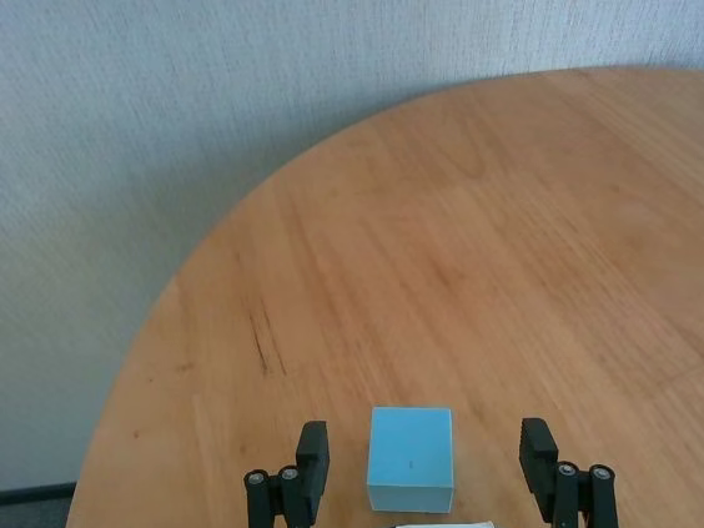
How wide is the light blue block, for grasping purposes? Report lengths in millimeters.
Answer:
30 millimetres
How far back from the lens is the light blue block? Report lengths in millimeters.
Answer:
172 millimetres
